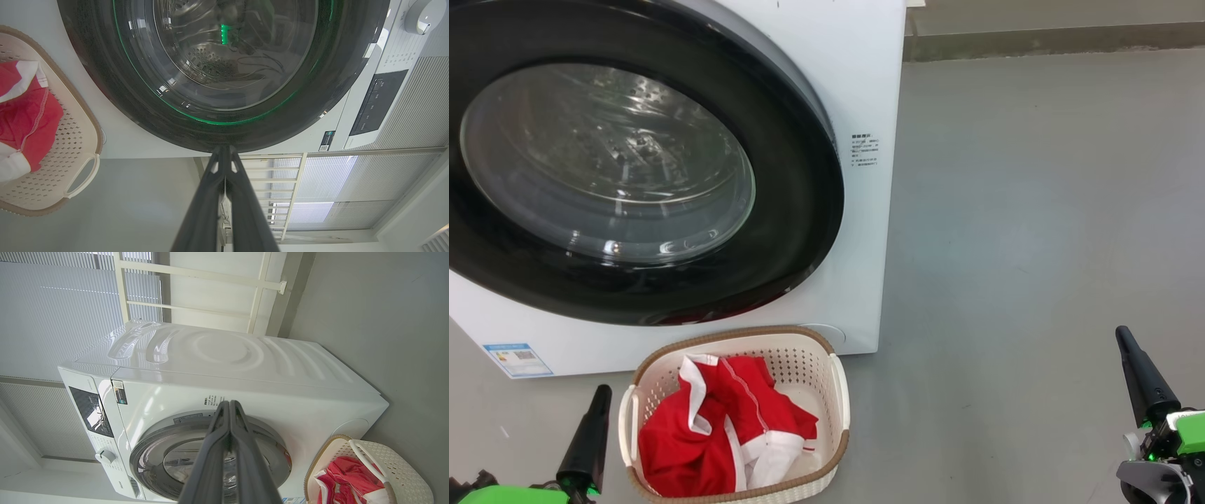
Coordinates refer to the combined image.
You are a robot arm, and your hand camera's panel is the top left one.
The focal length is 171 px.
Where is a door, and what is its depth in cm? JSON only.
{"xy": [224, 136], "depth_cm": 38.5}
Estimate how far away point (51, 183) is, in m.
0.354
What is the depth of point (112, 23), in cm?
26.4
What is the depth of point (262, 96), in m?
0.360
